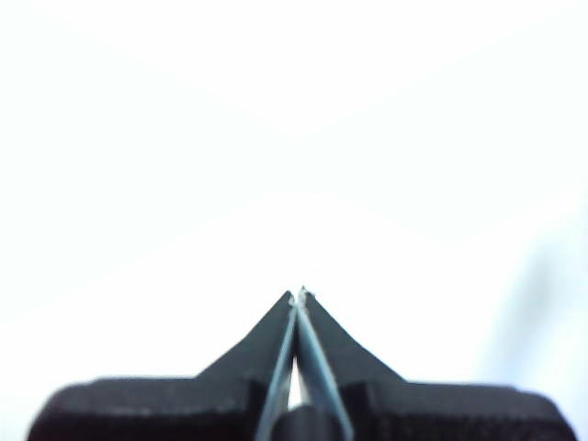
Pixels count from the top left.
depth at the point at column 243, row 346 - 3.6 in.
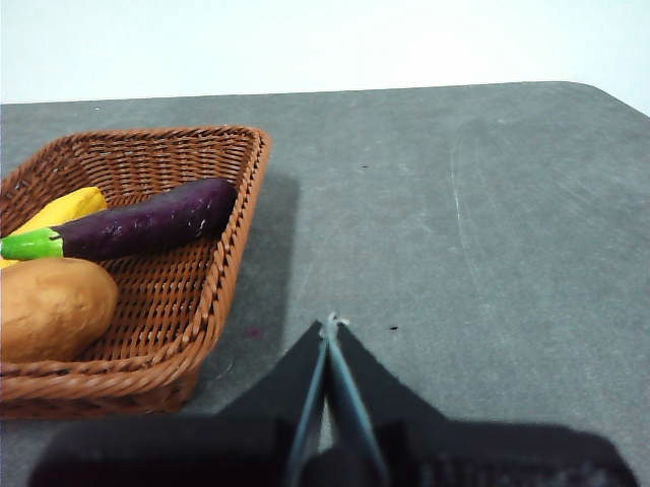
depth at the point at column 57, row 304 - 9.1 in.
